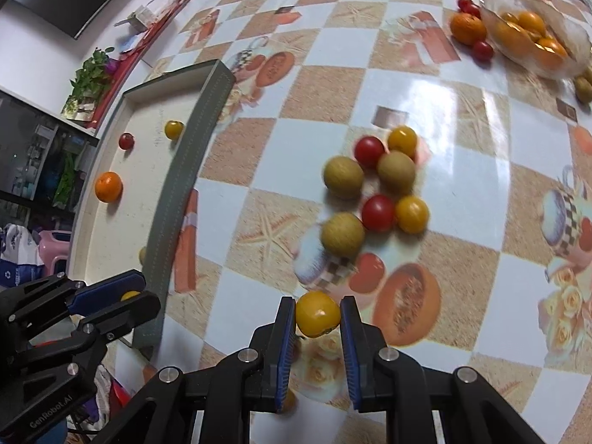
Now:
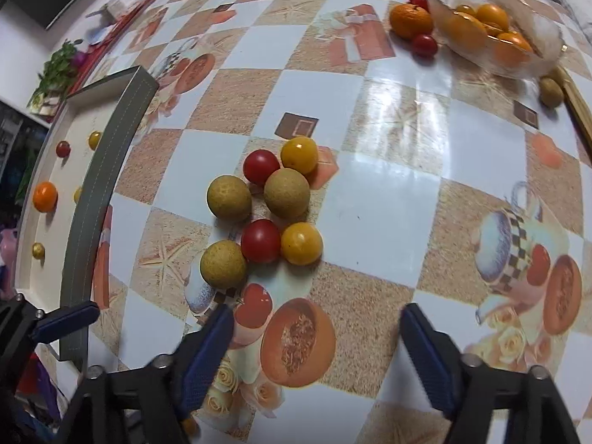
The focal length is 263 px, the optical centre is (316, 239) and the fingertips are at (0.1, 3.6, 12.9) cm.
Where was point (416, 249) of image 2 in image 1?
[498, 219]
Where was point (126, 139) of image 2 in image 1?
[209, 127]
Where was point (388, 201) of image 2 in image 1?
[474, 181]
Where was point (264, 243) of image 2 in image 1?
[383, 214]
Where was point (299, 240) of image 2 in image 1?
[416, 210]
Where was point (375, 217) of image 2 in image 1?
[466, 193]
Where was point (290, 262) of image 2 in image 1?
[403, 230]
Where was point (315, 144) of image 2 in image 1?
[414, 132]
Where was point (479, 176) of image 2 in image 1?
[538, 161]
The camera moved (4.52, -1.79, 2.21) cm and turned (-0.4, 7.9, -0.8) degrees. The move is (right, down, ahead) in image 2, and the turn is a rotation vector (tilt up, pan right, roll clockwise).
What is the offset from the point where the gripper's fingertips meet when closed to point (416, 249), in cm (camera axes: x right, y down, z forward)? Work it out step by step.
Match in image 1: (498, 219)
Lens distortion: too large to triangulate
Depth by eye ~ 13.4 cm
Right of the camera ~ 5.4 cm
Down from the camera ~ 0.5 cm
From the fingertips = (right, down, depth) - fingertips = (5.4, 0.5, 13.4) - (0.1, 3.6, 12.9) = (5.3, -3.1, 0.5) cm
Would closing now pinch that exact spot? no
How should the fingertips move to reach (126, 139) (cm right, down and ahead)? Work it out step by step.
Match in image 1: (209, 127)
Lens distortion: too large to triangulate
Depth by eye ~ 18.4 cm
Right of the camera ~ -17.7 cm
Down from the camera ~ -9.3 cm
From the fingertips = (right, down, depth) - fingertips = (-17.7, -9.3, 18.4) - (0.1, 3.6, 12.9) = (-17.8, -12.9, 5.5) cm
Would closing now pinch that exact spot? no
